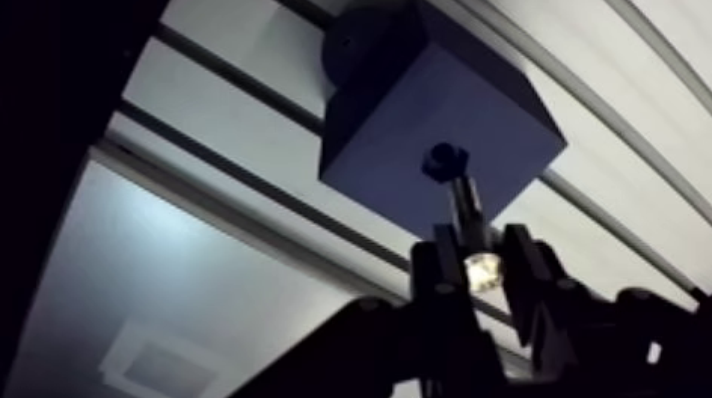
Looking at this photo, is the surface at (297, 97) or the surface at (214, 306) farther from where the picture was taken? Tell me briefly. Farther: the surface at (214, 306)
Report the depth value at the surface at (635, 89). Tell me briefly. Close to 28.8 cm.
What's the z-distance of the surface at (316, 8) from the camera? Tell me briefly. Around 27.2 cm.
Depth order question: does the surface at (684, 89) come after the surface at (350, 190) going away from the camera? yes
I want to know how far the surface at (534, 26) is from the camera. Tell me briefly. Maybe 26.9 cm.
